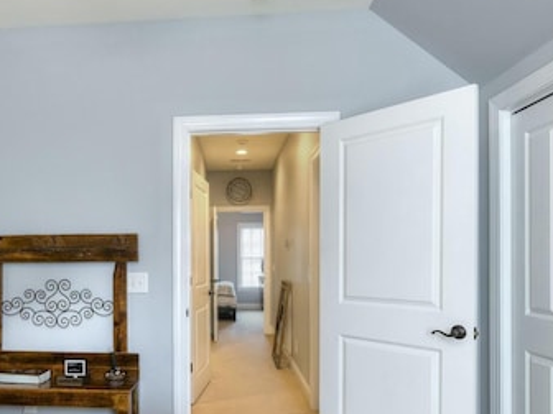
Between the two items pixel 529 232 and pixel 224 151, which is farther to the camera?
pixel 224 151

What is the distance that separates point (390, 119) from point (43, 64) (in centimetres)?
204

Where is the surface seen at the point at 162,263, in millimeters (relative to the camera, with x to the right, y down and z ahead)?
(-690, 342, 2626)

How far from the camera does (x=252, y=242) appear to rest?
1111 cm

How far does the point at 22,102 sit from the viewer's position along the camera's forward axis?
264 centimetres

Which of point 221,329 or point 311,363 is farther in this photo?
point 221,329

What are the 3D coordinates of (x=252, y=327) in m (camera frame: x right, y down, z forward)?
(-0.46, 2.17, 8.01)

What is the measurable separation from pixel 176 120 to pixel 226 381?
9.35ft

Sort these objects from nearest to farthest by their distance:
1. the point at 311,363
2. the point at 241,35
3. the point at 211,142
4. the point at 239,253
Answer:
the point at 241,35
the point at 311,363
the point at 211,142
the point at 239,253

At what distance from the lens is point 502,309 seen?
8.62 feet

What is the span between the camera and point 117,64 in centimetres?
272

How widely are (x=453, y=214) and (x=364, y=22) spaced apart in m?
1.29

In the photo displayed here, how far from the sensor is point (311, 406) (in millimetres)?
3727

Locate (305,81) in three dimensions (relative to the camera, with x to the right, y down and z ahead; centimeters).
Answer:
(14, -72, 283)

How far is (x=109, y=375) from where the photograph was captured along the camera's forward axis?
92.5 inches

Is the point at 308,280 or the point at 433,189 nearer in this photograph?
the point at 433,189

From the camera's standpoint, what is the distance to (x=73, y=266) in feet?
8.39

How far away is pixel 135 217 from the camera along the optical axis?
2637mm

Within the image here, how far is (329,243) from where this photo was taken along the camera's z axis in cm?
268

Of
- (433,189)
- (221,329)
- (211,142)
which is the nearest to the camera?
(433,189)

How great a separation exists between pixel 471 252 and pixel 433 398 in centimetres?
71

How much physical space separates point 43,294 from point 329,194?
1.79 m

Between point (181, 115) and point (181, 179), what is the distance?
0.39m
